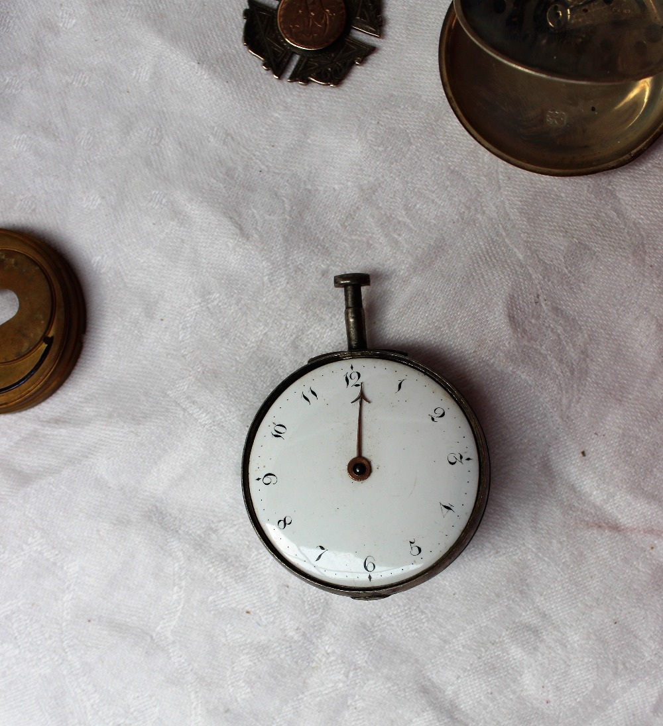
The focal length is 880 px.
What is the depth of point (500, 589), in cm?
18.4
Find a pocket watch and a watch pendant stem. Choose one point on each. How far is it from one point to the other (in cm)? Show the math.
Pocket watch: at (364, 467), depth ~ 17.3 cm
Watch pendant stem: at (354, 308), depth ~ 17.8 cm
Offset across the image ~ 3.2 cm
Depth offset = 17.8 - 17.3 = 0.5 cm
Distance = sqrt(offset across the image**2 + depth offset**2) = sqrt(3.2**2 + 0.5**2) = 3.2 cm
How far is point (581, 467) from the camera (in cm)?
18.4
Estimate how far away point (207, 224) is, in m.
0.194
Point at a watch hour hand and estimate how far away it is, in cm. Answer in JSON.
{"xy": [359, 460], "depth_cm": 17.3}
